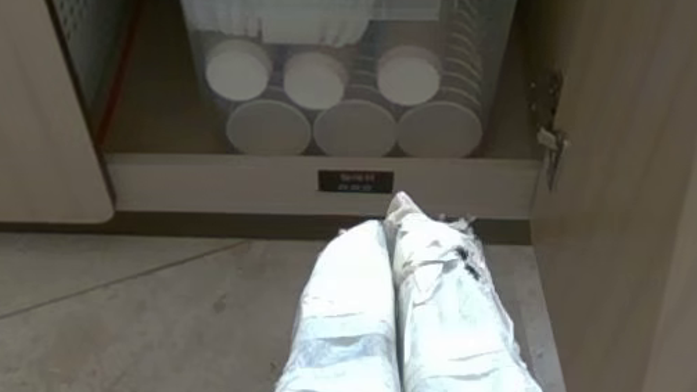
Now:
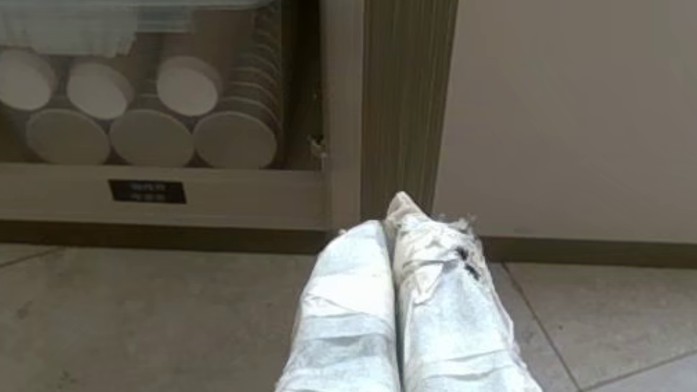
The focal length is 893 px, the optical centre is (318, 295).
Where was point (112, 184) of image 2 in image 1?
[321, 175]
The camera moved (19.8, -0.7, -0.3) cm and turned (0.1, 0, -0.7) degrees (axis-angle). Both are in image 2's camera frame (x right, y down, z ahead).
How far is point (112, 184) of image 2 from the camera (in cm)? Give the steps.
In image 1: (321, 175)
Lens distortion: small
With the camera's turn undone = (321, 175) rotated by (-0.1, 0, 0.7) degrees = (322, 177)
Parallax in x = 322 - 112 = 210 px
Pixels from centre = 322 - 318 = 4 px
Depth = (focal length * move right - pixels from centre * move ahead) / parallax = (893 * 19.8 - 4 * (-0.3)) / 210 = (17681.4 - (-1.2)) / 210 = 17682.6 / 210 = 84.2 cm
